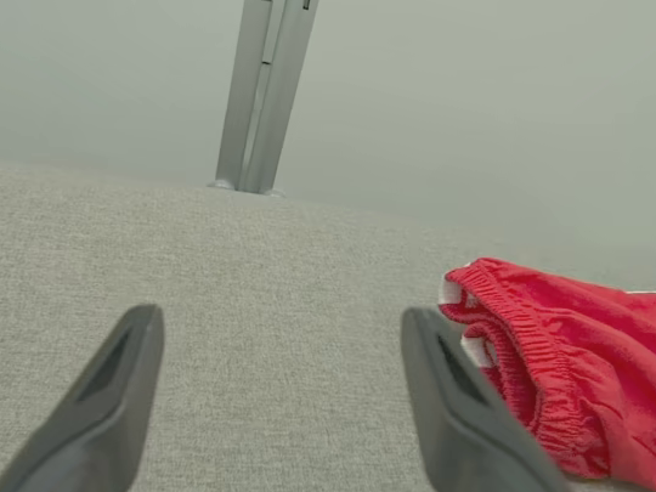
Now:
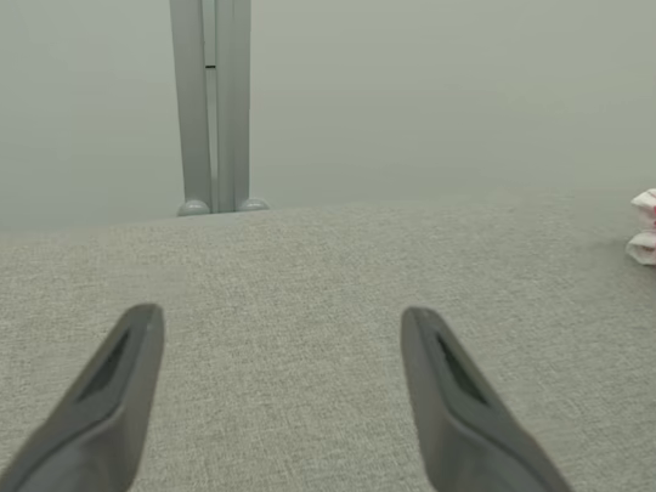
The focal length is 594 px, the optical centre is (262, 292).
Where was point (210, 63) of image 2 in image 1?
[266, 60]
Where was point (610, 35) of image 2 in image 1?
[623, 117]
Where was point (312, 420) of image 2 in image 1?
[308, 355]
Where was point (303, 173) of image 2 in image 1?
[325, 177]
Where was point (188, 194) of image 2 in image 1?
[219, 175]
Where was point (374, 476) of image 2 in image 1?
[346, 400]
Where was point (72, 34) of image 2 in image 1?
[151, 9]
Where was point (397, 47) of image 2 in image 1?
[433, 85]
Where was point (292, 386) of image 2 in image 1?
[296, 330]
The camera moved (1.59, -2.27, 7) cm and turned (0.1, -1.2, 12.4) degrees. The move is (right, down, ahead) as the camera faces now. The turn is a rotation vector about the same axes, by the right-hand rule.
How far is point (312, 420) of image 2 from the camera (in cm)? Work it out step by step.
Same point in image 1: (308, 355)
Lens distortion: small
Corrected for the turn = (308, 355) rotated by (-0.1, 1.2, -12.4) degrees = (333, 343)
Parallax in y = 343 - 420 = -77 px
Pixels from centre = 343 - 292 = 51 px
Depth = (focal length * move down - pixels from centre * move ahead) / parallax = (594 * (-2.27) - 51 * 7) / (-77) = (-1348.38 - 357) / (-77) = -1705.38 / (-77) = 22.1 cm
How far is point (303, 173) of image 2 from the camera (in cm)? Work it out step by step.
Same point in image 1: (325, 177)
Lens distortion: small
Corrected for the turn = (325, 177) rotated by (-0.1, 1.2, -12.4) degrees = (311, 166)
Parallax in x = 311 - 303 = 8 px, too small to triangulate
Depth by eye: about 72.5 cm
